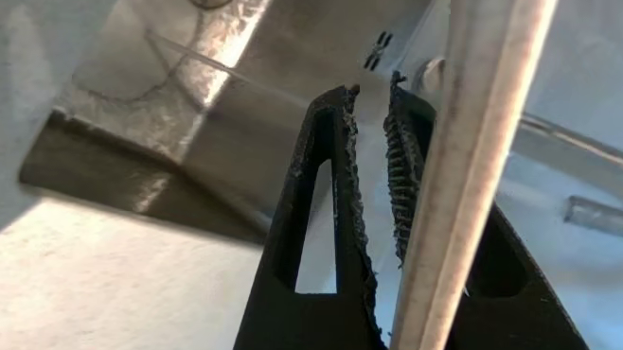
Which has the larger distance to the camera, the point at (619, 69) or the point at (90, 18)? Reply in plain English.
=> the point at (619, 69)
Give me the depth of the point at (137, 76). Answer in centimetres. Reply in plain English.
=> Roughly 65.1 cm.
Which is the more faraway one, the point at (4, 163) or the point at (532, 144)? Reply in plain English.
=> The point at (532, 144) is deeper.
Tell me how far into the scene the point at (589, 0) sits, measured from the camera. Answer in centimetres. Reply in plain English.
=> About 73.3 cm from the camera.
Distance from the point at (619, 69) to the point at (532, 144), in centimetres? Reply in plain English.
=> About 13.9 cm, straight-line.
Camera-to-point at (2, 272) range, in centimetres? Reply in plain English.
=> Looks like 34.6 cm.
